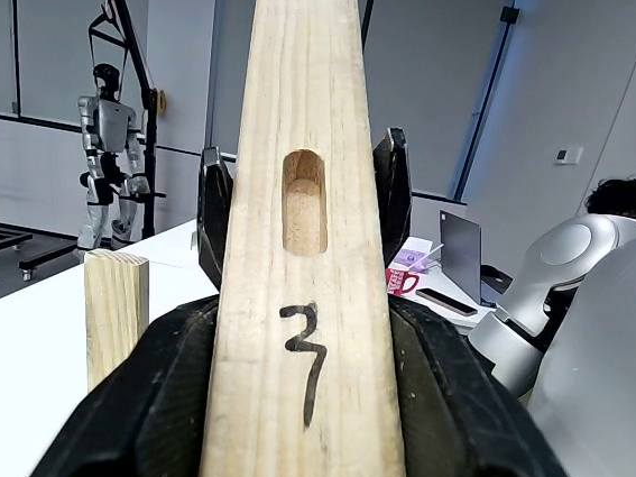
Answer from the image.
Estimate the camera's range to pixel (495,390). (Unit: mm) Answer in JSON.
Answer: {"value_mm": 55}
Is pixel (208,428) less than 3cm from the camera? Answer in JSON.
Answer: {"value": false}
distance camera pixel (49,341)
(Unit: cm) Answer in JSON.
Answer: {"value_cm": 48.6}
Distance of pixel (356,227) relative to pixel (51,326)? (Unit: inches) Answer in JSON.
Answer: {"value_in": 24.9}
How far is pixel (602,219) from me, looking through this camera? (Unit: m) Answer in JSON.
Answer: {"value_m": 0.282}
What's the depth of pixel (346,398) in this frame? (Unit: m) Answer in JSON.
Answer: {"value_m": 0.069}
